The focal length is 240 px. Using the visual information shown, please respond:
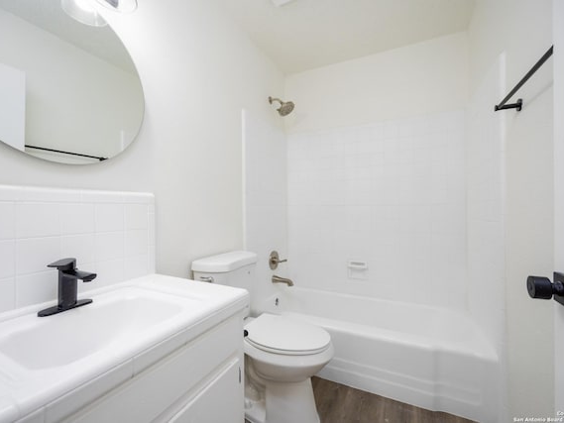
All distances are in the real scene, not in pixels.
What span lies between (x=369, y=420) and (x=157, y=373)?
1291 mm

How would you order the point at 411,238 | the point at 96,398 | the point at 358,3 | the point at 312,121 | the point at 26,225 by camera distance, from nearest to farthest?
1. the point at 96,398
2. the point at 26,225
3. the point at 358,3
4. the point at 411,238
5. the point at 312,121

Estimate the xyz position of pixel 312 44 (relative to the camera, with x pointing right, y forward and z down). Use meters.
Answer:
(0.24, 1.94, -1.34)

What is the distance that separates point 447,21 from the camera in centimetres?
170

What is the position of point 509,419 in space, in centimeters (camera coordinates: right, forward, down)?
(108, 115, 98)

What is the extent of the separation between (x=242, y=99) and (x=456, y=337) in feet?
7.27

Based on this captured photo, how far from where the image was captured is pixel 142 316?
824 mm

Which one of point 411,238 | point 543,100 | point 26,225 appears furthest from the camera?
point 411,238

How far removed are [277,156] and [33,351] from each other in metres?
1.92

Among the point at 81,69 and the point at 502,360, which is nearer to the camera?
the point at 81,69

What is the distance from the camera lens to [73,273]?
0.74 meters

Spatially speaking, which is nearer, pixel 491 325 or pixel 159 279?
pixel 159 279

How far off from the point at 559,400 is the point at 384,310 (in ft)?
5.11

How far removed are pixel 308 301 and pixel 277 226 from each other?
0.75 metres

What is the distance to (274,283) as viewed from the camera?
213 centimetres

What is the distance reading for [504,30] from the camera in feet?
3.93

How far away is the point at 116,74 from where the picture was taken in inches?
39.6

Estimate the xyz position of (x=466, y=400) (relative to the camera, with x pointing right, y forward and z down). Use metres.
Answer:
(0.99, 1.31, 1.02)

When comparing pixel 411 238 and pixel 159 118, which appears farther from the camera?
pixel 411 238

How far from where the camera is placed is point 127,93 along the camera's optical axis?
1044mm

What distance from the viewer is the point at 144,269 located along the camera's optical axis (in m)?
1.05

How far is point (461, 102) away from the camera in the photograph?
5.99 ft

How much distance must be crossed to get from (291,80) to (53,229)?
2.26 metres
